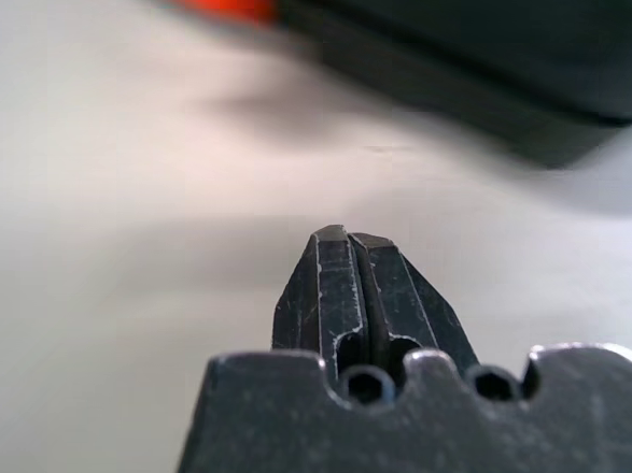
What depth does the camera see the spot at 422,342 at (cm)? Approximately 6.2 cm.
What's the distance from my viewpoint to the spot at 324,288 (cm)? Approximately 7.0 cm.
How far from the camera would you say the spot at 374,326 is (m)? Approximately 0.067 m.
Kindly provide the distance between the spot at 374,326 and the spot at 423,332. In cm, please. Approximately 0.8 cm.
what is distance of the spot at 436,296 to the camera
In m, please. Approximately 0.071 m.
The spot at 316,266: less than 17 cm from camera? Yes.
